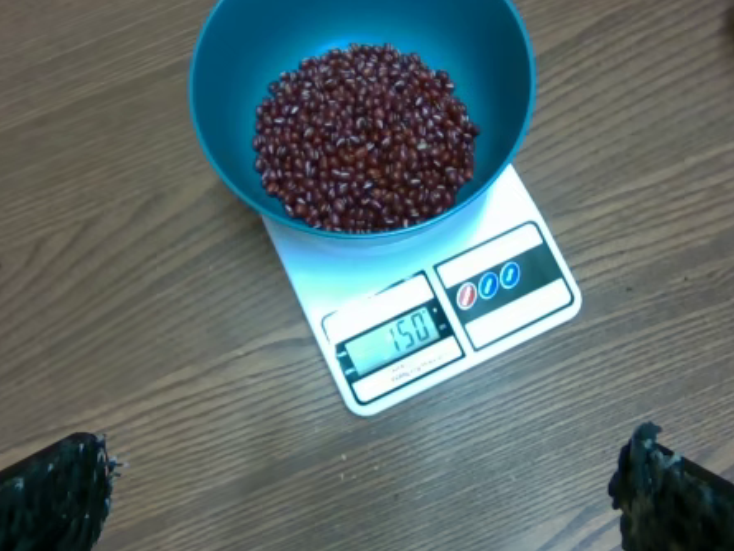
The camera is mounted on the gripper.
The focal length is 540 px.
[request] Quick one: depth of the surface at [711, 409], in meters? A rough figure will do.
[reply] Its depth is about 0.31 m.
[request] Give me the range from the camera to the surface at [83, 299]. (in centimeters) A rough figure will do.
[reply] It's about 34 cm away.
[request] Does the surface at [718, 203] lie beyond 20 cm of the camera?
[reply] yes
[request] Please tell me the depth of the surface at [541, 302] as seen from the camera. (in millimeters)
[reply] Estimated at 314 mm.
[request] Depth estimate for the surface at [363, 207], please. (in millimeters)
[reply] Approximately 288 mm.
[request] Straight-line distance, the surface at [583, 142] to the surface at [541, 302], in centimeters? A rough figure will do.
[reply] Estimated: 12 cm.
